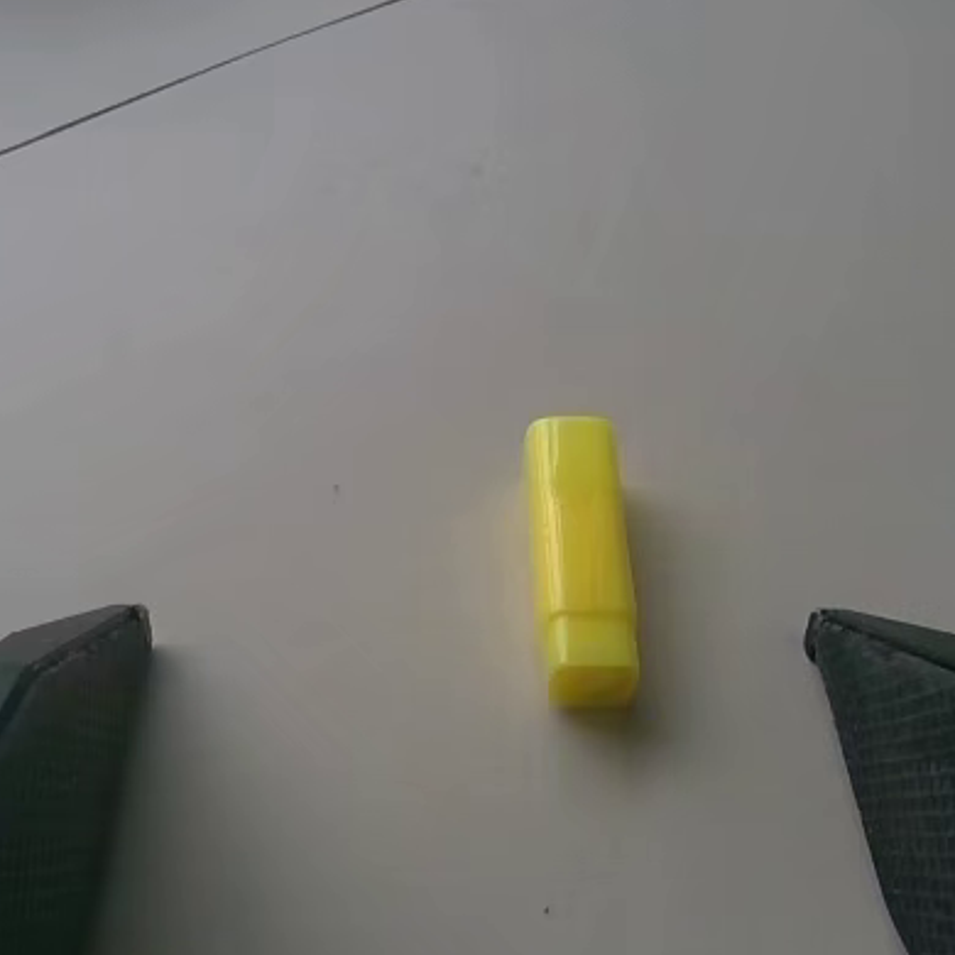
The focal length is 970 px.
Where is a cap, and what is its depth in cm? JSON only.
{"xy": [581, 559], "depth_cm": 9.5}
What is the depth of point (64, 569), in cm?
10.9
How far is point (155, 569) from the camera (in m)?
0.109
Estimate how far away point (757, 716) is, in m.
0.099
